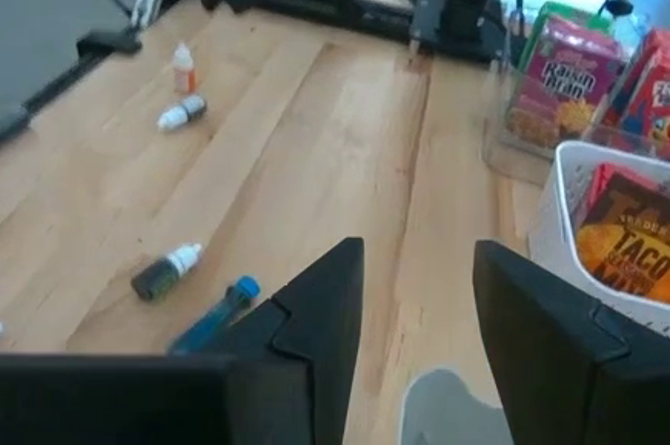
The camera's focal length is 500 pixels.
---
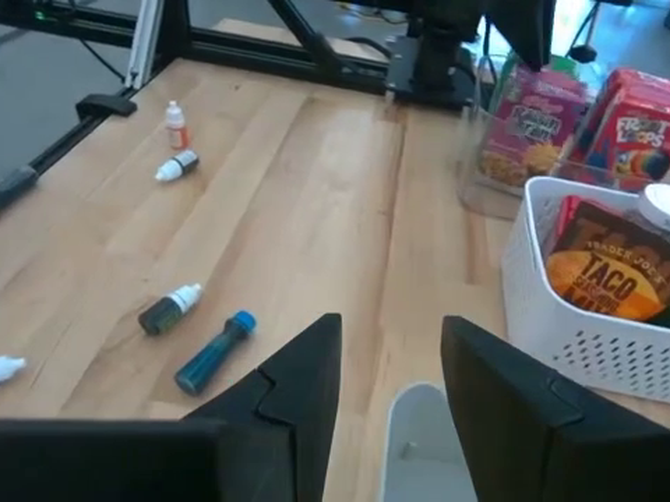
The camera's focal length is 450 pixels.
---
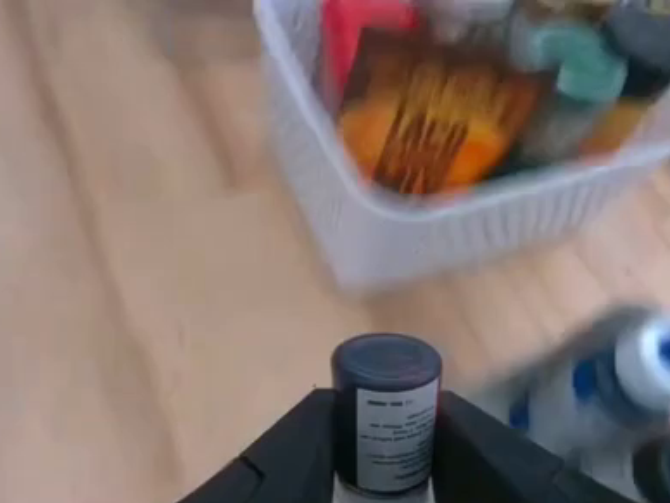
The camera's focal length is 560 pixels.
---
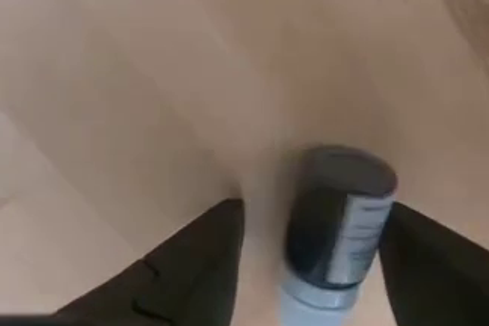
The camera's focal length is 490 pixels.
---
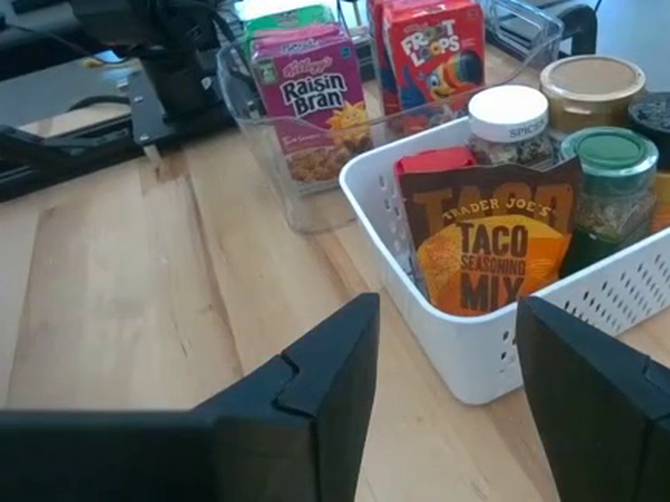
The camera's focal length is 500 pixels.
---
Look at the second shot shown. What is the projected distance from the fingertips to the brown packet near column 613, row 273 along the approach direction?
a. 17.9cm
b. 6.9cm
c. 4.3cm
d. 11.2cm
a
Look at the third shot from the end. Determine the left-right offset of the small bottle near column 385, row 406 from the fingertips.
Left 0.3cm.
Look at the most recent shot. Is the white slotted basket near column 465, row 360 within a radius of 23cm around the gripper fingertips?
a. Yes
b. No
a
